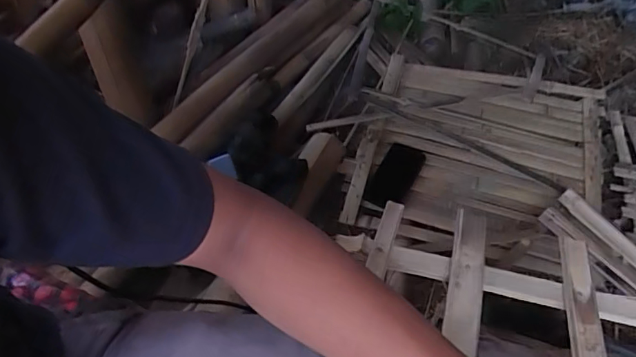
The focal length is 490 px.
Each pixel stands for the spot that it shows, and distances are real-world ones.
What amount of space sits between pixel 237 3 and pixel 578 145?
2.900 ft

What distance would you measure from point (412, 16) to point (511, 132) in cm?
47.7

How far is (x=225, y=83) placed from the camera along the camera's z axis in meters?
1.115

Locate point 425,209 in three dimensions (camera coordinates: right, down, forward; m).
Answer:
(0.221, 0.064, 1.004)

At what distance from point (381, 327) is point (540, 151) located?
88.0cm

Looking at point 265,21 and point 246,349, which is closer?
point 246,349

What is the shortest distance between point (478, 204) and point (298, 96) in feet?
1.558

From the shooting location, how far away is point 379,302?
339mm

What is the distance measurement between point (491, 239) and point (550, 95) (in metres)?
0.444

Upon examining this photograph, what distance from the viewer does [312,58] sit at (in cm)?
120.8

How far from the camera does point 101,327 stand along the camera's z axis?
0.420 meters

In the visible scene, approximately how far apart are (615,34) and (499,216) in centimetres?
100.4

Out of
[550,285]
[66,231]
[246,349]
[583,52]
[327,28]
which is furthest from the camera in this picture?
[583,52]

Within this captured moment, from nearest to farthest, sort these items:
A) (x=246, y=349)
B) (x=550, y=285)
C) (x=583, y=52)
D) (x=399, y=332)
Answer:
(x=399, y=332), (x=246, y=349), (x=550, y=285), (x=583, y=52)

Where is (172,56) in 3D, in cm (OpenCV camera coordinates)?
(-37.1, -31.1, 125.5)

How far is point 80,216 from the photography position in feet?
0.879

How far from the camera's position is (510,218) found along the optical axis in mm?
991

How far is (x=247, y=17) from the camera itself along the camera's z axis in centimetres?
127.3

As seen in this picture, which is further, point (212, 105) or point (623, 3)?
point (623, 3)

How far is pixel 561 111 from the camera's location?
1164 mm

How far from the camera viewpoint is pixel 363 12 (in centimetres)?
132.2

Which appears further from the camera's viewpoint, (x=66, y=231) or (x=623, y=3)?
(x=623, y=3)

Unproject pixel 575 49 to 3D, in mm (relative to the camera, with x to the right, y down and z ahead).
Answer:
(805, -404, 1534)
